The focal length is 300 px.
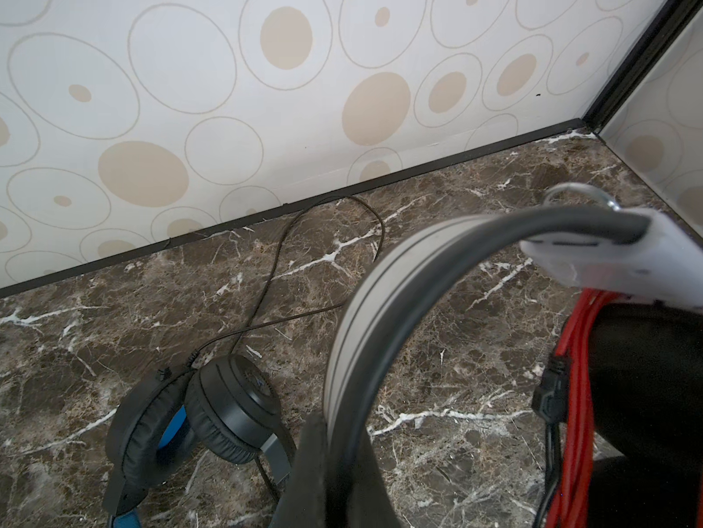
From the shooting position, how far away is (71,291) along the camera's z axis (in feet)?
1.36

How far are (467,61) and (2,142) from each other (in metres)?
0.57

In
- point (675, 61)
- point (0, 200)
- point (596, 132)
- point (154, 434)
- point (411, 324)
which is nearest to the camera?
point (411, 324)

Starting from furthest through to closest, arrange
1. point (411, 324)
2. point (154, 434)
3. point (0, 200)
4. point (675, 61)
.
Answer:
1. point (675, 61)
2. point (0, 200)
3. point (154, 434)
4. point (411, 324)

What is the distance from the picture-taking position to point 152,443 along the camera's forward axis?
0.25 m

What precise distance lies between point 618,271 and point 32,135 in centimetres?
49.7

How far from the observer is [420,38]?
368 millimetres

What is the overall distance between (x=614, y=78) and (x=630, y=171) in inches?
6.07

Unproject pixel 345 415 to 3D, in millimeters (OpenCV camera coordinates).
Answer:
(-2, 32, 67)

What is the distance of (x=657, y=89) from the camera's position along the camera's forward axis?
49.9cm

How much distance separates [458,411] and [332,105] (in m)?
0.39

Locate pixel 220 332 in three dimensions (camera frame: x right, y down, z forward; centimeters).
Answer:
(-17.6, 8.6, 38.4)

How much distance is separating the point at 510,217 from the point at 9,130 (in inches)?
18.58

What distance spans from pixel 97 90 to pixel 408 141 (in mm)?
414

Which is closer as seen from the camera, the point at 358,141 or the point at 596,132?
the point at 358,141

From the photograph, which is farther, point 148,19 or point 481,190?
point 481,190

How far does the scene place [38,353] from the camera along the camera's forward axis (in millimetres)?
374

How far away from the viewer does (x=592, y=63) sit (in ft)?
1.60

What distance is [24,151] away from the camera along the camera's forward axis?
31.0 centimetres

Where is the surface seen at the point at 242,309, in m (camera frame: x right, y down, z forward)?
(-0.151, 0.059, 0.398)

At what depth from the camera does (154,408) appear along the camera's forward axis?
257 mm

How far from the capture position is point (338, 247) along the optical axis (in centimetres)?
44.1

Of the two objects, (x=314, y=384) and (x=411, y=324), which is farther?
(x=314, y=384)
